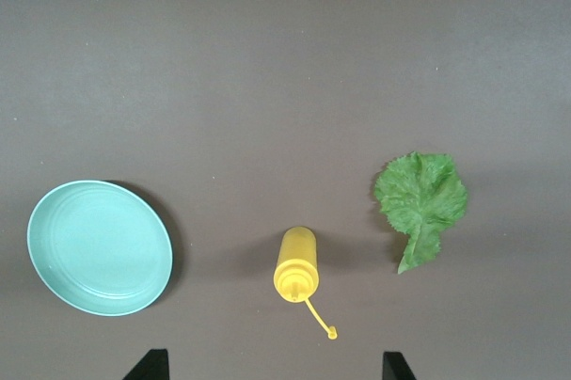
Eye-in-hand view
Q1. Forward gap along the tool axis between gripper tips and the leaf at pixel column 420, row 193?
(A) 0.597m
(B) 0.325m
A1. (B) 0.325m

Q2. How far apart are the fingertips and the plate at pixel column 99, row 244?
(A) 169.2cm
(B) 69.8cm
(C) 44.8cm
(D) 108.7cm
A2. (C) 44.8cm

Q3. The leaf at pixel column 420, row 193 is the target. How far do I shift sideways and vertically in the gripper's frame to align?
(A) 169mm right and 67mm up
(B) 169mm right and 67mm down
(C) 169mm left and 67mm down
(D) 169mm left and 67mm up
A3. (A) 169mm right and 67mm up

